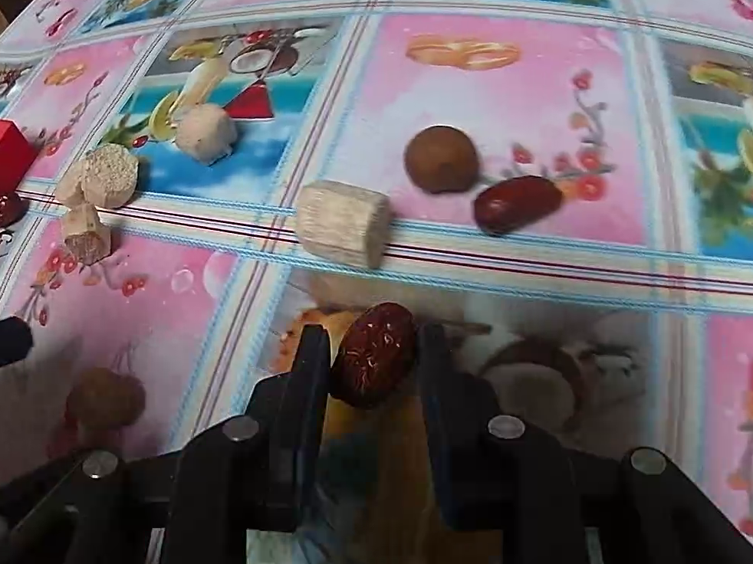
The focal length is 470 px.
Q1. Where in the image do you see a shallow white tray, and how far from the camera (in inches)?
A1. I can't see the shallow white tray here.

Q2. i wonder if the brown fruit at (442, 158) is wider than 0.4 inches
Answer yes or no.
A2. yes

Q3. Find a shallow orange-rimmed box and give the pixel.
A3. I can't find the shallow orange-rimmed box in this picture.

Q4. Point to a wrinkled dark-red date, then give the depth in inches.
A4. (375, 362), 5 inches

